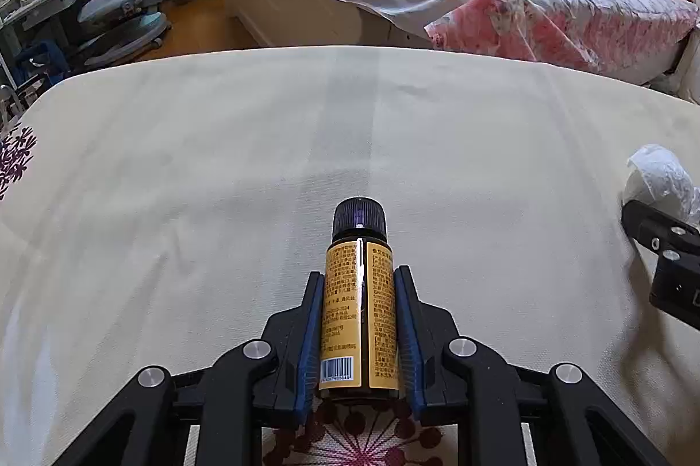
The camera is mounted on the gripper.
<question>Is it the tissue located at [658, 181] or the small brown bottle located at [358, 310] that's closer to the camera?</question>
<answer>the small brown bottle</answer>
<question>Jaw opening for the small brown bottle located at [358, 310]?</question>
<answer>0.021m</answer>
